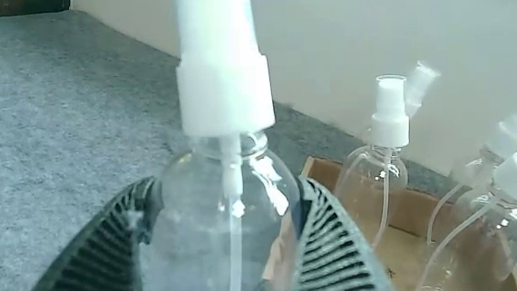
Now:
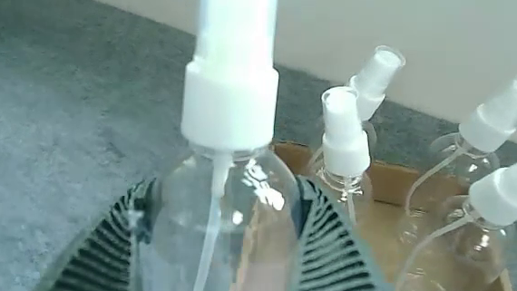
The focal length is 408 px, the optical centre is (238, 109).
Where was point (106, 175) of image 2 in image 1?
[160, 165]
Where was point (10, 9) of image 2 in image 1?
[90, 43]
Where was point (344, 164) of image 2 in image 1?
[388, 135]
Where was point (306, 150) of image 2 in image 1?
[341, 167]
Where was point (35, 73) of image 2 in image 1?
[106, 88]
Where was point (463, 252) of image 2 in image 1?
[486, 231]
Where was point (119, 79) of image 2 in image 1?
[176, 103]
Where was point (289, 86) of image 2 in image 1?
[324, 135]
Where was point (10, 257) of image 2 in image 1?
[71, 206]
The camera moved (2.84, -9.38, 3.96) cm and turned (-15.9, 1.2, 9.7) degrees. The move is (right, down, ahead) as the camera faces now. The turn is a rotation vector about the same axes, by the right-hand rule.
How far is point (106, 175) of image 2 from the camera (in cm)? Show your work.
In image 1: (160, 165)
Lens distortion: small
Corrected for the turn = (160, 165) rotated by (15.9, -1.2, -9.7) degrees = (152, 65)
Shift in y = 65 - 175 = -110 px
Pixels from centre = 65 - 109 = -44 px
Depth = (focal length * move down - pixels from centre * move ahead) / shift = (408 * (-9.38) - (-44) * 3.96) / (-110) = (-3827.04 - (-174.24)) / (-110) = -3652.8 / (-110) = 33.2 cm
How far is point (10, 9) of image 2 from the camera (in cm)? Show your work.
In image 1: (90, 43)
Lens distortion: small
Corrected for the turn = (90, 43) rotated by (15.9, -1.2, -9.7) degrees = (48, -52)
Shift in y = -52 - 9 = -61 px
Pixels from centre = -52 - 109 = -161 px
Depth = (focal length * move down - pixels from centre * move ahead) / shift = (408 * (-9.38) - (-161) * 3.96) / (-61) = (-3827.04 - (-637.56)) / (-61) = -3189.48 / (-61) = 52.3 cm
